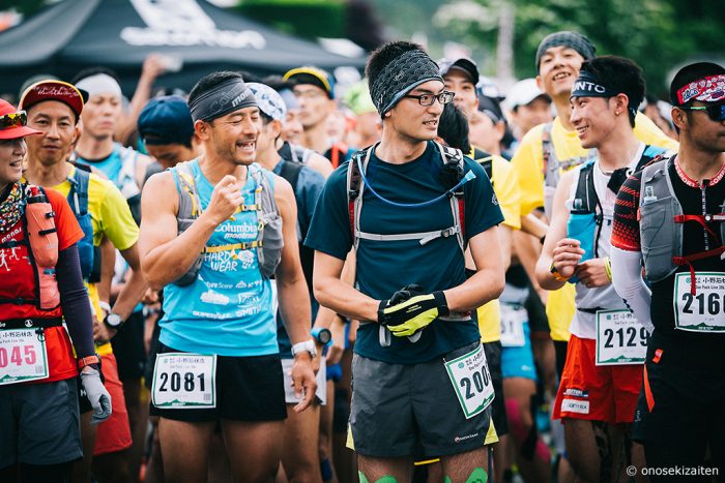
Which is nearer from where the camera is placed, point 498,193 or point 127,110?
point 498,193

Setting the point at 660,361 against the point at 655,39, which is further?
the point at 655,39

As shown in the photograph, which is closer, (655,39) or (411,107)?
(411,107)

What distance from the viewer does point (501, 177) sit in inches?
571

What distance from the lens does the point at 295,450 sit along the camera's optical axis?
13680mm

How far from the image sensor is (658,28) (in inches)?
2913

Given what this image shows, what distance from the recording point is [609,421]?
1291 cm

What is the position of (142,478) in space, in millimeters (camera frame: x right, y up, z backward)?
(-1744, -1880, -17172)

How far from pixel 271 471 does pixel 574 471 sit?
2.39 metres

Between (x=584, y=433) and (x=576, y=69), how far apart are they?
3.97 metres

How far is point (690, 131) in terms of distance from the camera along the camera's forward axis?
35.0 feet

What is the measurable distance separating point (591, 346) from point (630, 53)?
59.4 m

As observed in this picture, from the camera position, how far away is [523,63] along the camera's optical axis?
73.4 meters

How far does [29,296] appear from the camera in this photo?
11086 millimetres

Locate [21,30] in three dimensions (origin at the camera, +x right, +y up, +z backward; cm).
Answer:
(-490, 303, -3112)

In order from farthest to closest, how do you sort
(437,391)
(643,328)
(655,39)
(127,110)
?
(655,39), (127,110), (643,328), (437,391)

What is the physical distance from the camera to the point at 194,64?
100ft

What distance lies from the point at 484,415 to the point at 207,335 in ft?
6.01

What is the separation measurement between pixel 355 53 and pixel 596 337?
2803 cm

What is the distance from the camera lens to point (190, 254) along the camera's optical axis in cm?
1123

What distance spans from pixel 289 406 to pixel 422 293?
3.72m

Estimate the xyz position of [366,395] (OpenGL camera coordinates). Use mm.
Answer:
(18, -762, -10703)

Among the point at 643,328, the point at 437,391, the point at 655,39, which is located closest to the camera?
the point at 437,391
